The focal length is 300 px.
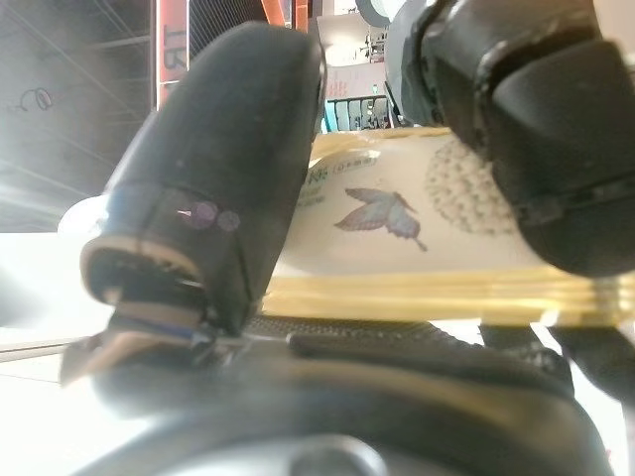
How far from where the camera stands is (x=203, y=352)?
0.056 metres

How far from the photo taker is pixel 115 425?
0.048m

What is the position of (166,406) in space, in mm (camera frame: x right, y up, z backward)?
(-21, -28, -49)

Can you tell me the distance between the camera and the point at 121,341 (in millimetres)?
56

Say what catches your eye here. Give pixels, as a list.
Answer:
- butterfly (398, 212)

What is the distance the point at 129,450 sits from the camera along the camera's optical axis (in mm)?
46

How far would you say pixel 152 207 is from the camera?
0.178 ft

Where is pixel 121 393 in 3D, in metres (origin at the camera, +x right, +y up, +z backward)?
(-0.029, -0.026, -0.050)

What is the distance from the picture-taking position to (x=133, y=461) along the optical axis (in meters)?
0.045

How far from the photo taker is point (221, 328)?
6.1 cm

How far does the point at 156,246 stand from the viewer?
5.2cm

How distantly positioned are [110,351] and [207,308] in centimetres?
1.8

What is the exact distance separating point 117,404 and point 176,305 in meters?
0.018
